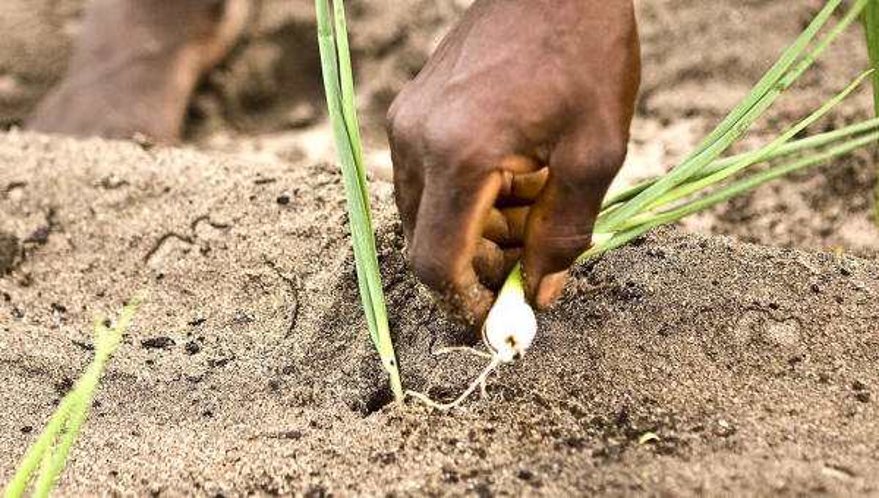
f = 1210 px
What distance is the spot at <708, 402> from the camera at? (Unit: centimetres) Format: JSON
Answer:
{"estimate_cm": 44.8}
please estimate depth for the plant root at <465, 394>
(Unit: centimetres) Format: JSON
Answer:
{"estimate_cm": 43.1}
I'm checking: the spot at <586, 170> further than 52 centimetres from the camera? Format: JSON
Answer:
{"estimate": false}
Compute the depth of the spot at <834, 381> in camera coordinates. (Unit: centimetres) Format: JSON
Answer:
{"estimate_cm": 45.2}
